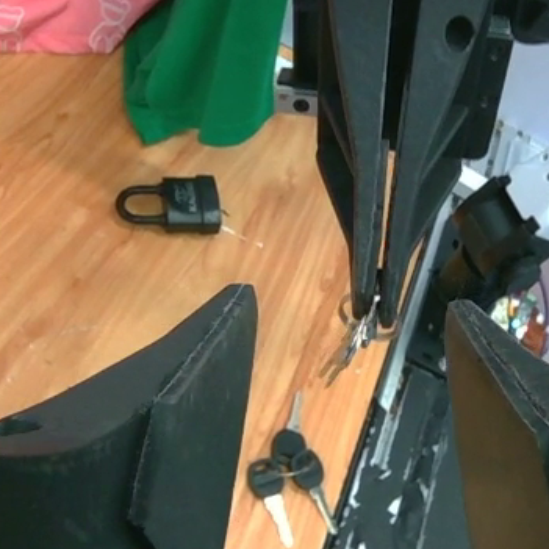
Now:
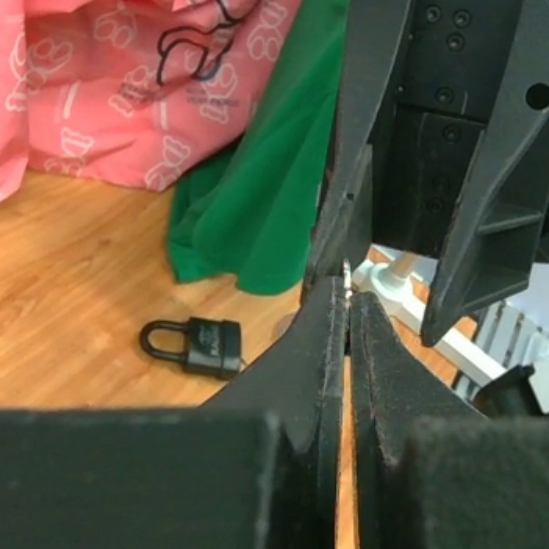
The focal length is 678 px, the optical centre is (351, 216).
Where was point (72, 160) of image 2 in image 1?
[7, 35]
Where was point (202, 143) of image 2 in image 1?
out of view
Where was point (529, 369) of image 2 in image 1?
[505, 179]
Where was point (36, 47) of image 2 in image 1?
out of view
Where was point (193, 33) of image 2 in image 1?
out of view
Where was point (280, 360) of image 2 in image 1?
on the gripper
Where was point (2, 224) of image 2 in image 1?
out of view
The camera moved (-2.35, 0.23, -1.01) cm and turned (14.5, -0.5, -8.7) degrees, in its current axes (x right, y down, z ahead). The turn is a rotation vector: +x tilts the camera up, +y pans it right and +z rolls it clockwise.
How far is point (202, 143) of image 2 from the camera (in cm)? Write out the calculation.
In image 1: out of view, so can't triangulate
Depth ~ 75.7 cm
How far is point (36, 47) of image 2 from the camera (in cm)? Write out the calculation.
In image 1: out of view, so can't triangulate
Depth ~ 59.8 cm
